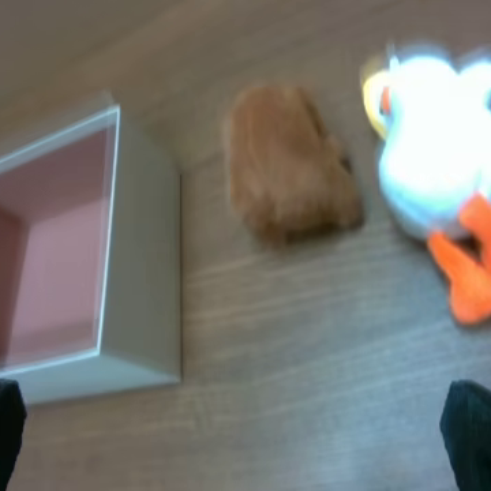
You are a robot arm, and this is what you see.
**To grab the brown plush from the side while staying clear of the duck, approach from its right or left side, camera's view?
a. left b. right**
a. left

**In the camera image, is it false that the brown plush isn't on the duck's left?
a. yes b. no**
a. yes

